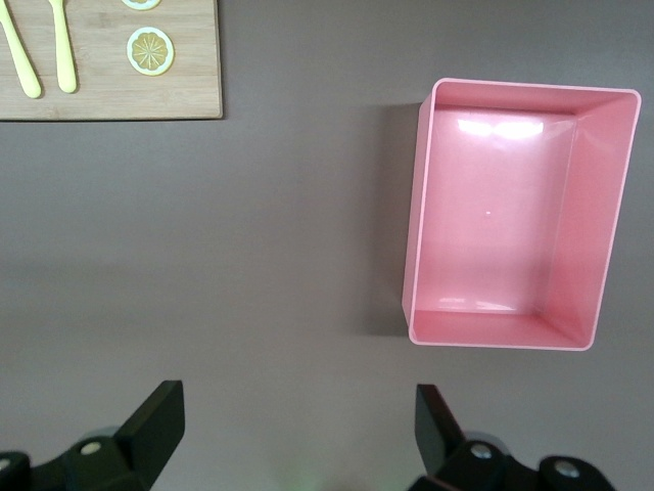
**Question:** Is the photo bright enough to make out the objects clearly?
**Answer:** Yes, it's well lit and clear.

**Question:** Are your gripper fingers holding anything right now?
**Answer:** No, nothing is between them.

**Question:** For alignment with the empty bin at (413, 256), what lateral step should the arm take?
**Answer:** right 125mm

**Question:** Along the approach axis only, how far from the fingertips to the empty bin at (413, 256)?
**Answer:** about 363mm

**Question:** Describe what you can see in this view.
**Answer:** An empty pink rectangular bin sits on a plain grey surface at the right. At the top left is part of a light wooden board with two pale yellow-green handles and citrus slice designs on it. Your two black gripper fingers reach in from the bottom corners.

